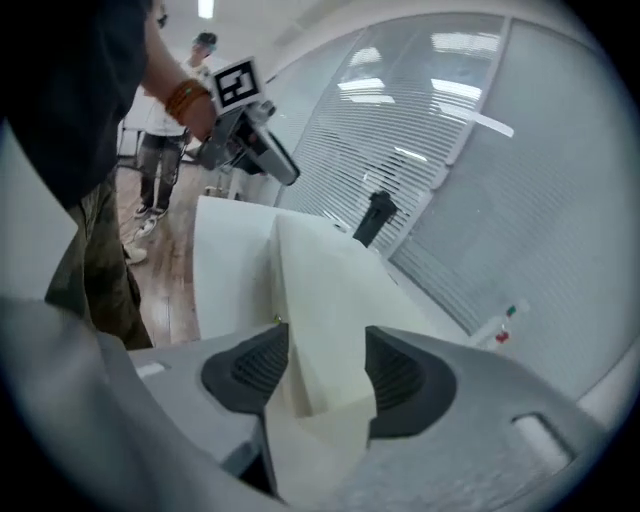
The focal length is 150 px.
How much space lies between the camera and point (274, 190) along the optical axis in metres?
1.317

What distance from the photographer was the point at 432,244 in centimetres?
45.5

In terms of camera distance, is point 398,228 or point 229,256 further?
point 398,228

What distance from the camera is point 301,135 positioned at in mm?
1009

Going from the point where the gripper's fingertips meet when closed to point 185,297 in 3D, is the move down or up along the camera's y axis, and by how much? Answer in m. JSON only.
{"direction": "down", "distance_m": 0.262}

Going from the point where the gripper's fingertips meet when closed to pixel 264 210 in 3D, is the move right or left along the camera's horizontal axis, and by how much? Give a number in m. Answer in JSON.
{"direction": "left", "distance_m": 0.164}

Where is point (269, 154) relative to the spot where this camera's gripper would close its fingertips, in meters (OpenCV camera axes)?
(-0.060, -0.182, 0.067)

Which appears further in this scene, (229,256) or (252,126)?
(229,256)

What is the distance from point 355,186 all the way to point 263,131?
1.967 ft

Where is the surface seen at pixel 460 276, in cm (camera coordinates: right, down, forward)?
(45.4, 7.8, 38.4)

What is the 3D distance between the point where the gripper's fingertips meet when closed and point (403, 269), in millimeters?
536

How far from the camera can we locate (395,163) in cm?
53.7

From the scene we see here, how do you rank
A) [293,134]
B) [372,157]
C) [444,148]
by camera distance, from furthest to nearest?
[293,134]
[372,157]
[444,148]

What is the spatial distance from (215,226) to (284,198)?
0.973m

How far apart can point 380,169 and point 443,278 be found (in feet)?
1.655

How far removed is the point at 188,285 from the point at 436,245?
148.0cm

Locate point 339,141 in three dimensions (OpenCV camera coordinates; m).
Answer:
(0.108, -0.631, 0.744)

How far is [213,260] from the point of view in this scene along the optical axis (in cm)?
21.4

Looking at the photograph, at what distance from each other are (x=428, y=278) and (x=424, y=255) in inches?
3.26

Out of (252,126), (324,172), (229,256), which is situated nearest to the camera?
(252,126)

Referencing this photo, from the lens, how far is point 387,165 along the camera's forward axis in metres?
0.563

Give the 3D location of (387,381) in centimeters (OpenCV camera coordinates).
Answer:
(4.2, 8.1, 7.4)

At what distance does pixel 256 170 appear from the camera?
233 mm

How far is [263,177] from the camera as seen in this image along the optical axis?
1.530 m

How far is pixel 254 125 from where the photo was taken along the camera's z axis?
0.494ft

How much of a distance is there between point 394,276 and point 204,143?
0.593m

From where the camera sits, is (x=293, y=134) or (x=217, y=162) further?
(x=293, y=134)
